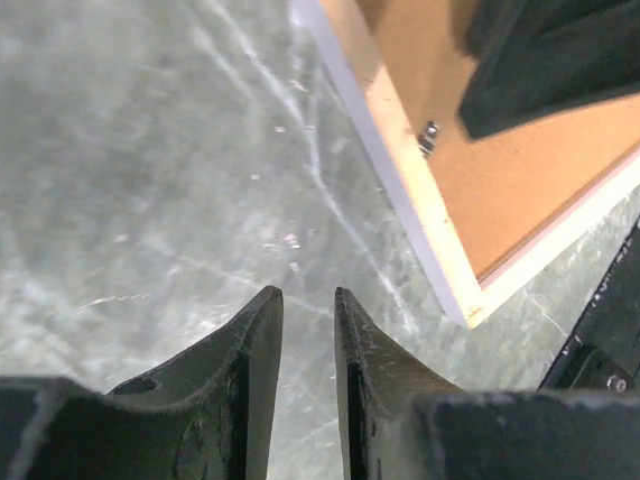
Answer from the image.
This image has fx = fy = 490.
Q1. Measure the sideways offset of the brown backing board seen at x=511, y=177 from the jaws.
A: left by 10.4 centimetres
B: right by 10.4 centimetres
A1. B

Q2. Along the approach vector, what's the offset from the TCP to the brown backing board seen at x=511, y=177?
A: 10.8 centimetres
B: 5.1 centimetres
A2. A

